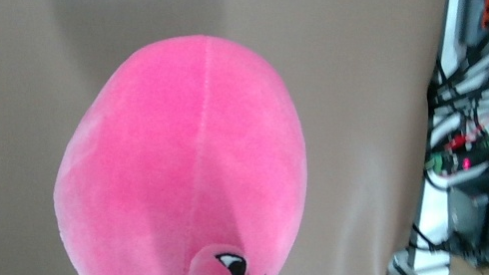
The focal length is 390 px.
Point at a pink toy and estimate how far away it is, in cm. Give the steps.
Position in the image: (183, 168)
Opposite edges: (62, 162), (287, 255)
Span in pixels = √((287 − 62)² + (255 − 162)²) = 243 px
Real span ≈ 12.2 cm
Distance = focal length × real span ÷ span in pixels = 390 × 12.2 ÷ 243 = 19.6 cm
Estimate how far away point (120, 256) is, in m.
0.171
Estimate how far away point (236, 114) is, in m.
0.193
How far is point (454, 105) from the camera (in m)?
0.508
